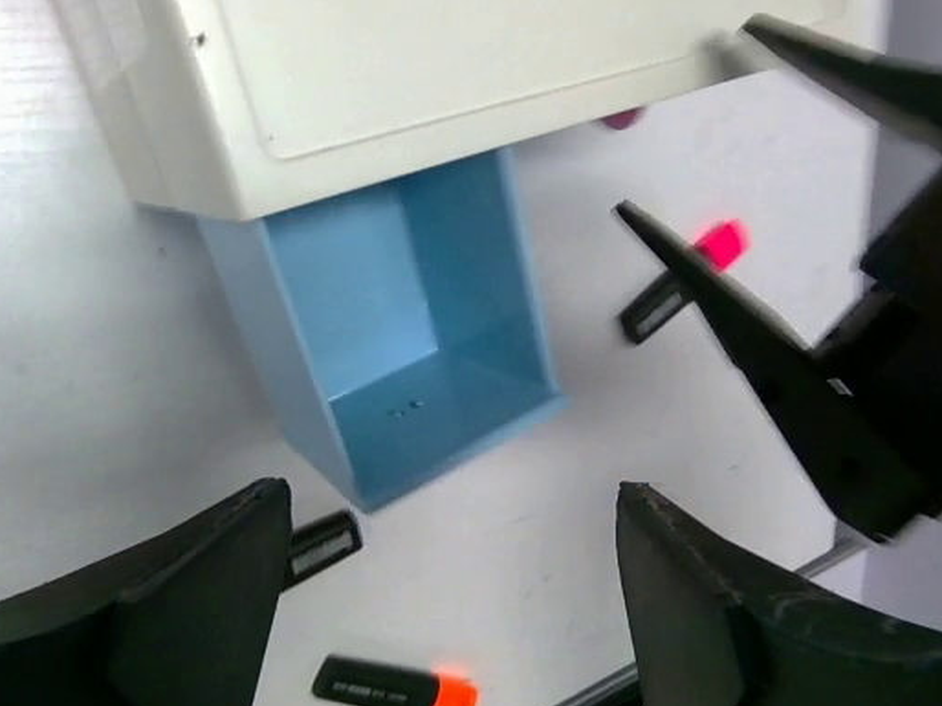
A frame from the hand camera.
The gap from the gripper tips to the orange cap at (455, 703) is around 323 mm.
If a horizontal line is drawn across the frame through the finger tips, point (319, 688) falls below it.
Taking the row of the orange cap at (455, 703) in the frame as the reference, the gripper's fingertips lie above it.
